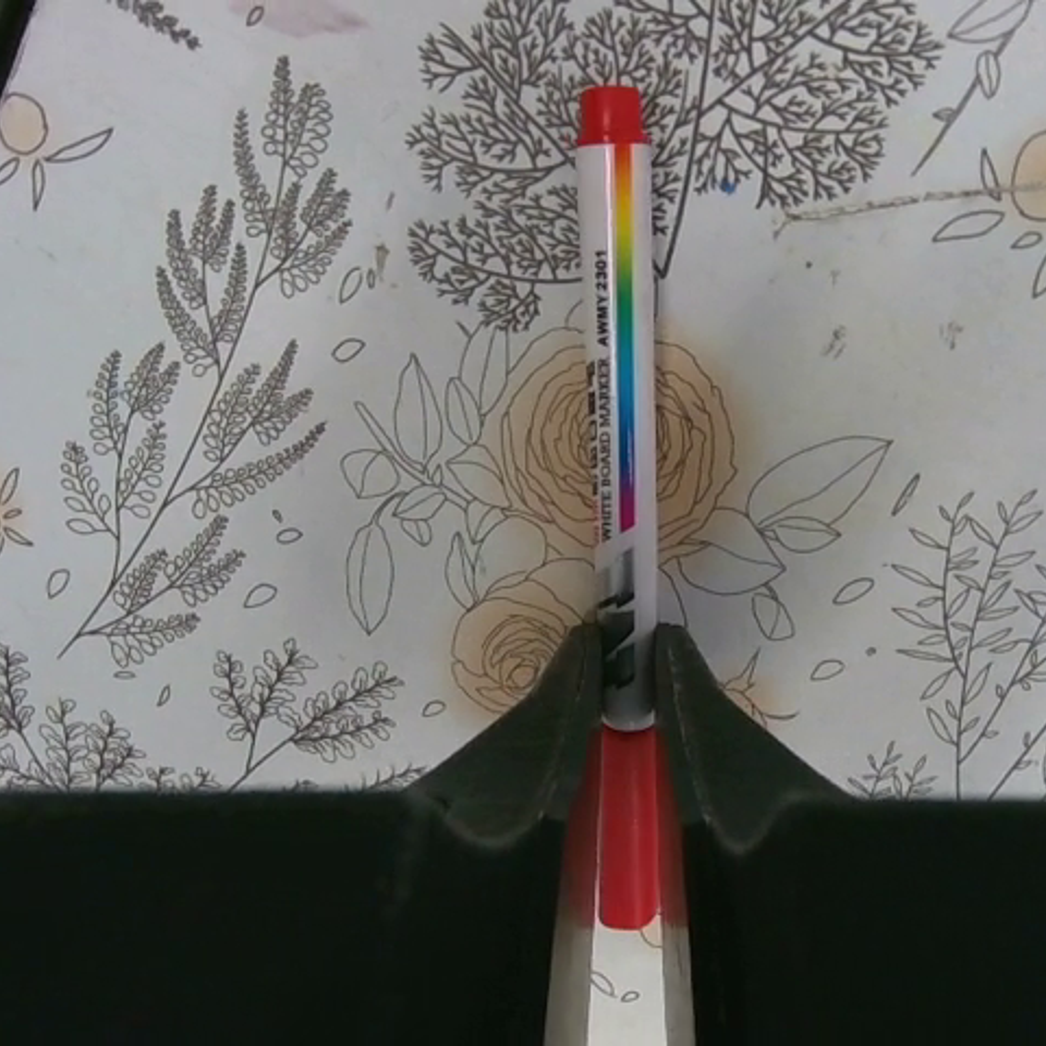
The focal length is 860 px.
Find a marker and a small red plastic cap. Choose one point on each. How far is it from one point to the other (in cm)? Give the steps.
Marker: pixel (611, 153), depth ~ 12.2 cm
Small red plastic cap: pixel (611, 110), depth ~ 12.1 cm
Difference in the image plane ~ 0.6 cm
Depth difference = 12.2 - 12.1 = 0.1 cm
Total distance = sqrt(difference in the image plane**2 + depth difference**2) = sqrt(0.6**2 + 0.1**2) = 0.6 cm
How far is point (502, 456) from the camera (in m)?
0.142
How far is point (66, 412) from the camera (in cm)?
14.3
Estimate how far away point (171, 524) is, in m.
0.148
